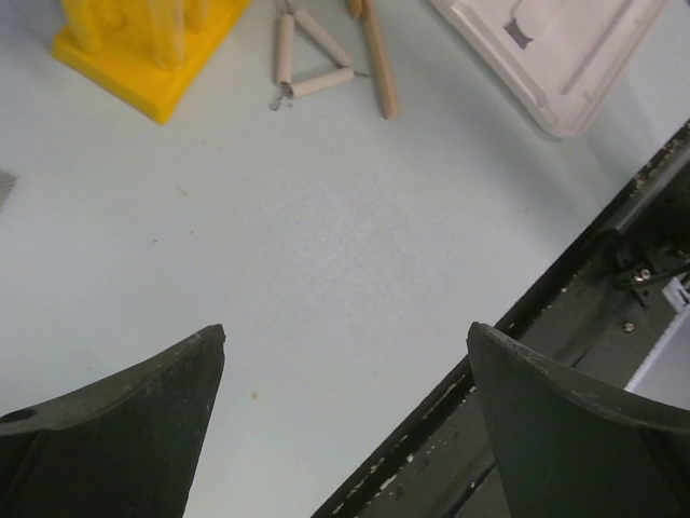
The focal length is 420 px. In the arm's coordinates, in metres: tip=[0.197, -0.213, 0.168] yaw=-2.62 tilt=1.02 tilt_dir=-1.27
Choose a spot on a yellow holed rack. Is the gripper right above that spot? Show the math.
Yellow holed rack: at (145, 49)
Going straight down, the gripper lands at: (269, 308)
Error right in the image ≈ -0.087 m
Error up in the image ≈ 0.171 m
Image right, in the arm's axes = (cos(yaw), sin(yaw)) = (cos(-2.62), sin(-2.62)) = (-0.867, -0.498)
Image up, in the arm's axes = (-sin(yaw), cos(yaw)) = (0.498, -0.867)
Move = error right × image right + error up × image up = -0.087 × (-0.867, -0.498) + 0.171 × (0.498, -0.867) = (0.161, -0.105) m
Goal = tip + move = (0.197, -0.213) + (0.161, -0.105) = (0.358, -0.318) m
Length of the move = √(0.161² + (-0.105)²) = 0.192 m
Lined up (within 0.02 m)? 0.192 ≥ 0.02, so no
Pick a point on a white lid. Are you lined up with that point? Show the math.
White lid: at (559, 53)
Going straight down, the gripper lands at: (269, 308)
Error right in the image ≈ 0.284 m
Error up in the image ≈ 0.252 m
Image right, in the arm's axes = (cos(yaw), sin(yaw)) = (cos(-2.62), sin(-2.62)) = (-0.867, -0.498)
Image up, in the arm's axes = (-sin(yaw), cos(yaw)) = (0.498, -0.867)
Move = error right × image right + error up × image up = 0.284 × (-0.867, -0.498) + 0.252 × (0.498, -0.867) = (-0.121, -0.360) m
Goal = tip + move = (0.197, -0.213) + (-0.121, -0.360) = (0.076, -0.573) m
Length of the move = √((-0.121)² + (-0.360)²) = 0.380 m
Lined up (within 0.02 m)? 0.380 ≥ 0.02, so no
